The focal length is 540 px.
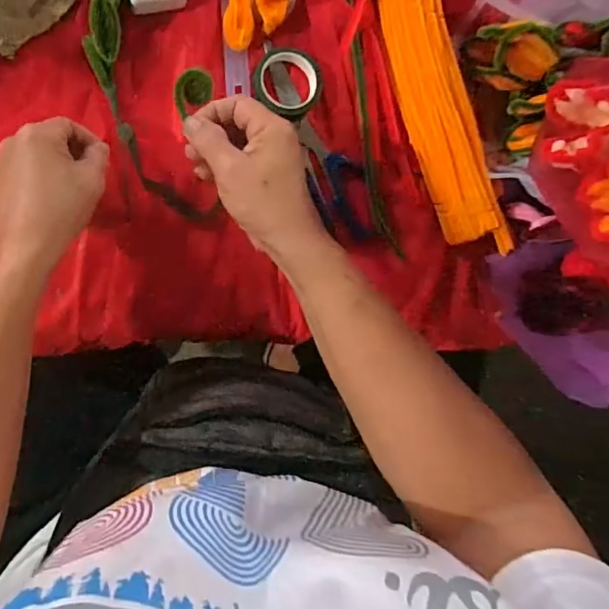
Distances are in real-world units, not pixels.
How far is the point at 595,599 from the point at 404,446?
10.6 cm

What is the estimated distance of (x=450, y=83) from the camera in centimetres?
44.7

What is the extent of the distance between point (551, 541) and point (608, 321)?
21.8cm

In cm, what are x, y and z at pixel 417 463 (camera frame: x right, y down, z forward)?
(6.2, 9.1, 35.9)

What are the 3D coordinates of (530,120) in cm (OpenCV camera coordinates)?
(18.4, -16.0, 48.8)

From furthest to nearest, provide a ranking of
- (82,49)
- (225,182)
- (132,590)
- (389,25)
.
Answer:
(389,25), (82,49), (225,182), (132,590)

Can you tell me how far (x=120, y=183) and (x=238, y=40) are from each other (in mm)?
153

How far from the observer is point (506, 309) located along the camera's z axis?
512 mm

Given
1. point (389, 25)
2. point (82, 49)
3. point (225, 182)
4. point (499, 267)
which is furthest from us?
point (499, 267)

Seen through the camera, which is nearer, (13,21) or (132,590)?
(132,590)

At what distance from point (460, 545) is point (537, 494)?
5.2 centimetres

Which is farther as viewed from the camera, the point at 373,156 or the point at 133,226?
the point at 373,156

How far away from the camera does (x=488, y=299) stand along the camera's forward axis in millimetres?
509

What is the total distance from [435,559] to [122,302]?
10.52 inches

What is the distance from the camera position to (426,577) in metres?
0.28

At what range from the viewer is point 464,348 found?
1.708 ft

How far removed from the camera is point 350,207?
470 millimetres

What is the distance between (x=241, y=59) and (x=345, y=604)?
1.241ft

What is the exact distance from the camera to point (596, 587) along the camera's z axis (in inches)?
11.95

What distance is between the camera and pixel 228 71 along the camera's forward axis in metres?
0.43

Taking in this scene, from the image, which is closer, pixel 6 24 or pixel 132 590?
pixel 132 590

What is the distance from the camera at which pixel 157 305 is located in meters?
0.43

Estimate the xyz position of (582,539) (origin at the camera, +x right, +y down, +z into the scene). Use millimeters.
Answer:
(146, 124, 354)
